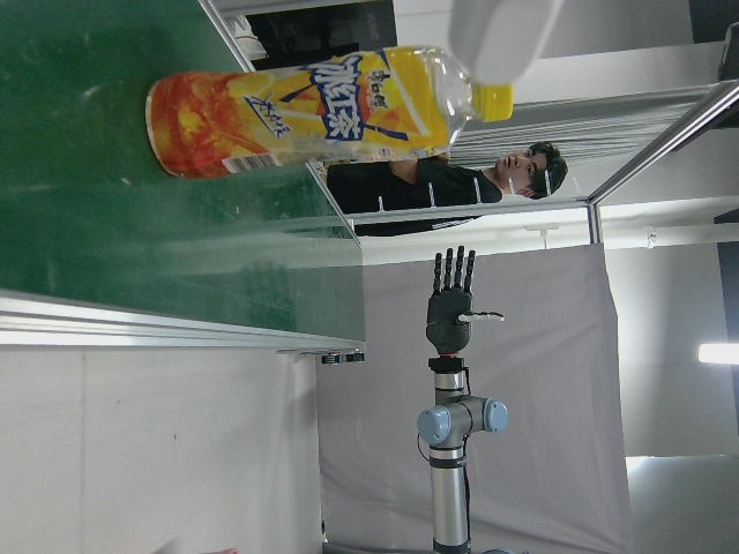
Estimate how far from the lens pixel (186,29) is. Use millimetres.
389
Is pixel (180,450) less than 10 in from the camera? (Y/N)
N
